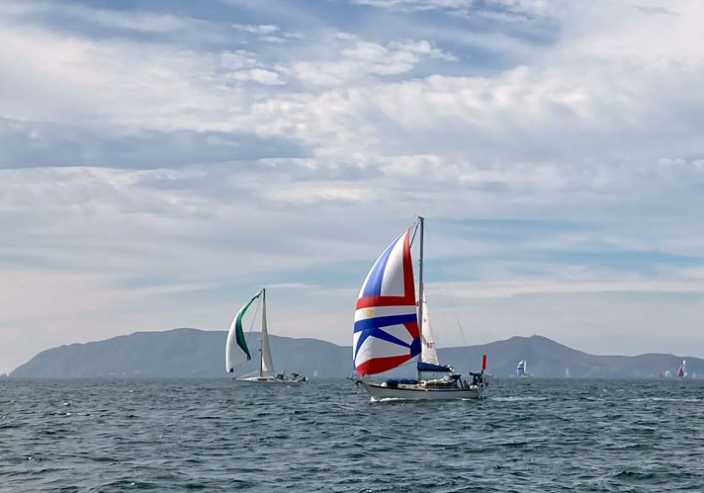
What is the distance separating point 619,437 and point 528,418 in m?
14.3

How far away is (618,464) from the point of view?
33000 millimetres

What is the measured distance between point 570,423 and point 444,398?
56.3 feet

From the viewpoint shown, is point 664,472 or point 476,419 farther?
point 476,419

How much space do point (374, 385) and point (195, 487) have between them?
139 ft

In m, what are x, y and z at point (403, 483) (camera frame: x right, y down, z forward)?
(1.74, 7.96, 27.89)

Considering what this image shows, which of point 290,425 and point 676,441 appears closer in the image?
point 676,441

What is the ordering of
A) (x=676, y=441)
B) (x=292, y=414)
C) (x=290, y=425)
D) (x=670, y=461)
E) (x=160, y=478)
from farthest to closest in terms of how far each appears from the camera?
(x=292, y=414) → (x=290, y=425) → (x=676, y=441) → (x=670, y=461) → (x=160, y=478)

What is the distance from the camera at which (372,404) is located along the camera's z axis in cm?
6906

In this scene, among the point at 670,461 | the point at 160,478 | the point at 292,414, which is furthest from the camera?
the point at 292,414

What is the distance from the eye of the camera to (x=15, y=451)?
37.1 m

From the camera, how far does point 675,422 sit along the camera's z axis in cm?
5681

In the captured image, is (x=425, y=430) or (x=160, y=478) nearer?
(x=160, y=478)

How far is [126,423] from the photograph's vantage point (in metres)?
53.0

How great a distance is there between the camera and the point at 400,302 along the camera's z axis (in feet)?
217

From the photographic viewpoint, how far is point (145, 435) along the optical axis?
44789mm

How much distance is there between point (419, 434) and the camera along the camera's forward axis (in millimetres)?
44697

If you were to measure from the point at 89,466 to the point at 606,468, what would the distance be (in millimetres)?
19724

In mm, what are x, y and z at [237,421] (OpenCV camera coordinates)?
(-7607, 11670, 55246)

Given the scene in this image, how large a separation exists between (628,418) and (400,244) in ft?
69.6

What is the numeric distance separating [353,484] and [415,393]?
135 ft

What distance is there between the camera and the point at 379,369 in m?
66.3

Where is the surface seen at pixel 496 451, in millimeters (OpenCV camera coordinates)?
(6497, 9193, 37418)
